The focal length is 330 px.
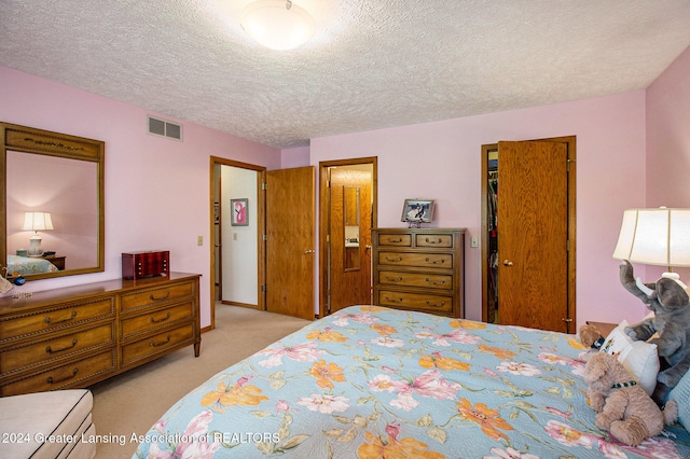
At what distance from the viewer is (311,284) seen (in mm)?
4590

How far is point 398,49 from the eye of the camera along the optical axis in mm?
2221

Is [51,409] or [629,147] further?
[629,147]

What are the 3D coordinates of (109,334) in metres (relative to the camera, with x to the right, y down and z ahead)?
(-1.82, 0.81, 2.55)

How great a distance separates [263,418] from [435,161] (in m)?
3.40

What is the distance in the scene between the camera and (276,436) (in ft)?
3.21

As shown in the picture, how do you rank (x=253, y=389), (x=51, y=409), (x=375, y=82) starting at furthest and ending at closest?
(x=375, y=82)
(x=51, y=409)
(x=253, y=389)

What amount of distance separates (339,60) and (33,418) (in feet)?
8.59

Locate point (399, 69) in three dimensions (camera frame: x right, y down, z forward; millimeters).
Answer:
(416, -1224, 2523)

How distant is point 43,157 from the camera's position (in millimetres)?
2680

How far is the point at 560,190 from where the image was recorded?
125 inches

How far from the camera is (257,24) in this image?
1735 millimetres

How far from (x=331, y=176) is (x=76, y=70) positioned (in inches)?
114

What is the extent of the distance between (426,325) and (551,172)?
2172mm

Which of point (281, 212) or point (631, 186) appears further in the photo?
point (281, 212)

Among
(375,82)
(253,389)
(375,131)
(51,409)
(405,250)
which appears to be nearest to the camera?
(253,389)

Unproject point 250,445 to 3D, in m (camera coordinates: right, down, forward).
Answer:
(-0.27, 0.62, 0.95)

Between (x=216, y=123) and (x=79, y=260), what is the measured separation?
201 centimetres

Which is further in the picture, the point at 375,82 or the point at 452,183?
the point at 452,183

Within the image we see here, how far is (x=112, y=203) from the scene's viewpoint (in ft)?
10.4

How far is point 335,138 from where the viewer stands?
176 inches

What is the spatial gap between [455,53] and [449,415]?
2.24m

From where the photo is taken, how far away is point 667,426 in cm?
106
